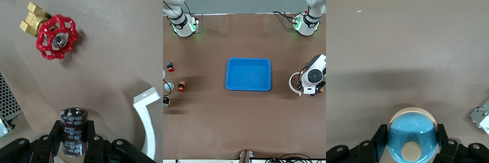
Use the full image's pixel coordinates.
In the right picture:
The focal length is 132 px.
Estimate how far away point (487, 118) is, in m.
0.169
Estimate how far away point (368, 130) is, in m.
0.204
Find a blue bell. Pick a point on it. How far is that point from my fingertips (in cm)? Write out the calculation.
Where the fingertips would meet: at (411, 129), depth ≈ 16.4 cm
Blue bell: at (412, 141), depth ≈ 12.8 cm
Ahead = object depth - fingertip depth = 12.8 - 16.4 = -3.6 cm
Right of the fingertips ≈ 0.3 cm
Down from the fingertips ≈ -0.1 cm
Distance = √(ahead² + right² + down²) = √((-3.6)² + 0.3² + (-0.1)²) = 3.6 cm
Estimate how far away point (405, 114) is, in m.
0.149
